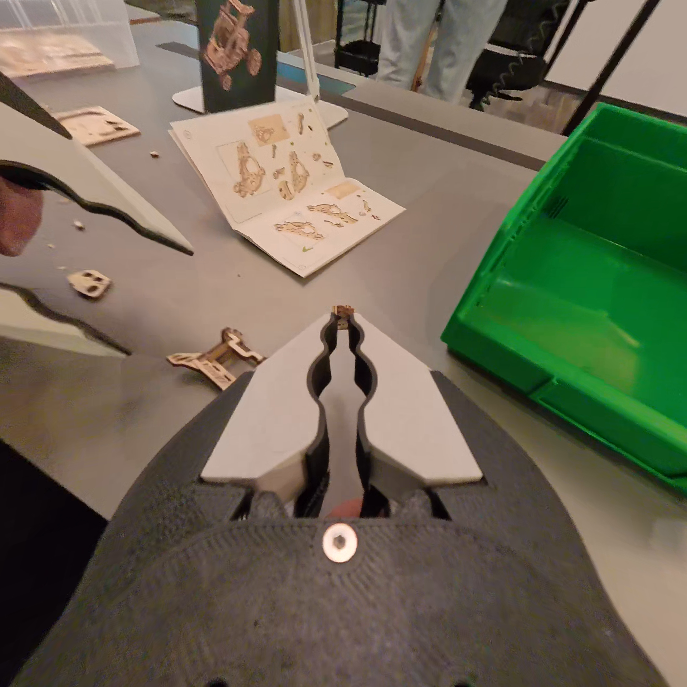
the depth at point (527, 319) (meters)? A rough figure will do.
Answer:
0.24 m
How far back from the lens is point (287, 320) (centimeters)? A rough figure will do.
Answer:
22 cm
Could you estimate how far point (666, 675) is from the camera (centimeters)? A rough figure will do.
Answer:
13 cm
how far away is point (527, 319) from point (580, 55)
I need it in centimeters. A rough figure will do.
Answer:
458 cm
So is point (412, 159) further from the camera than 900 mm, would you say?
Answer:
No
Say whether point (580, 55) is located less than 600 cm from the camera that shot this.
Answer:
Yes
